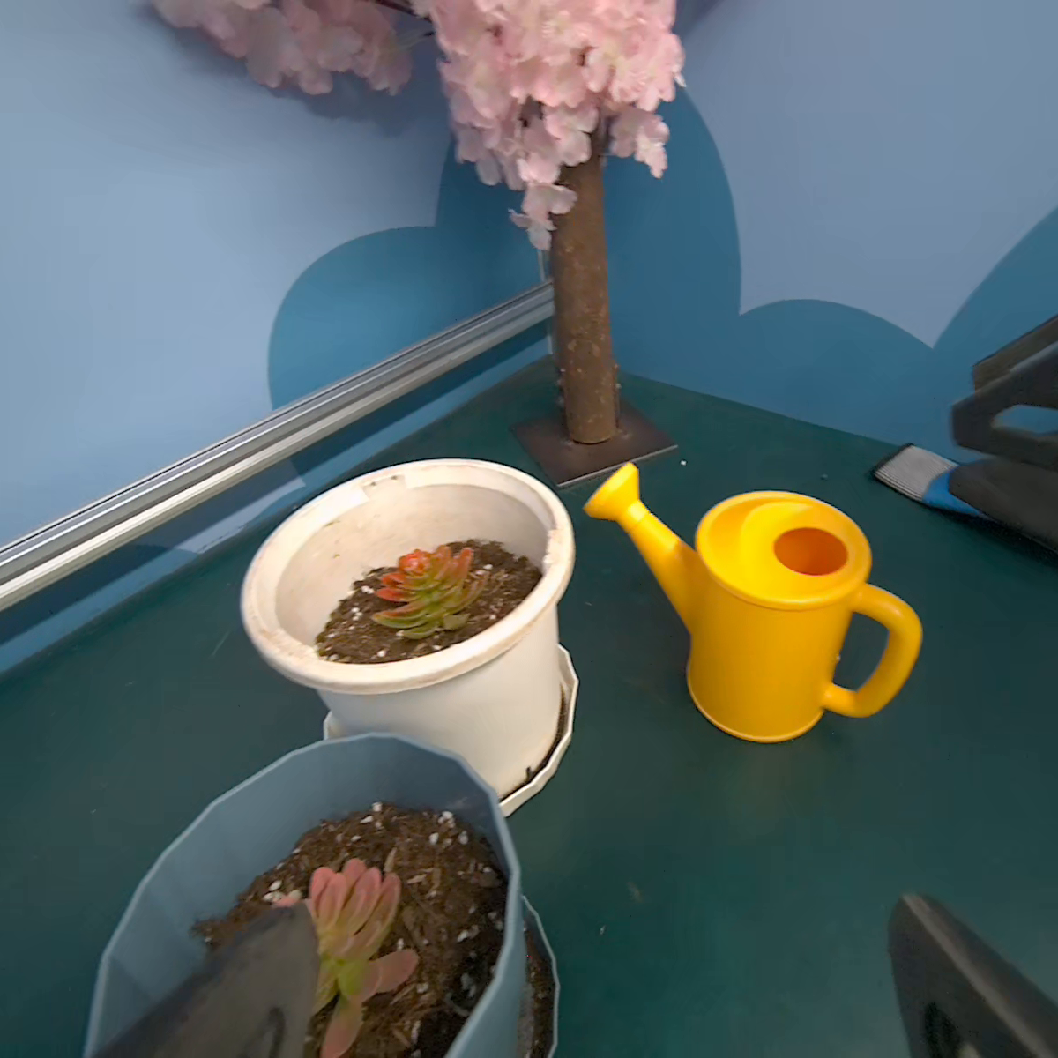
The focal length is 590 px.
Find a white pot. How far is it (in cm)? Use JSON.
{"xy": [477, 699], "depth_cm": 28.3}
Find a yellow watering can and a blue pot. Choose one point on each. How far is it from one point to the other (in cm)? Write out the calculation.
Yellow watering can: at (771, 585), depth ~ 31.3 cm
Blue pot: at (336, 777), depth ~ 25.2 cm
Offset across the image ~ 21.5 cm
Depth offset = 31.3 - 25.2 = 6.1 cm
Total distance = sqrt(offset across the image**2 + depth offset**2) = sqrt(21.5**2 + 6.1**2) = 22.3 cm
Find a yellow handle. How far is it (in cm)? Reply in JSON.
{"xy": [859, 703], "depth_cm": 35.6}
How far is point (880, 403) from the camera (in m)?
0.633
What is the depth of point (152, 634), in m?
0.465
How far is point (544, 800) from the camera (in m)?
0.356
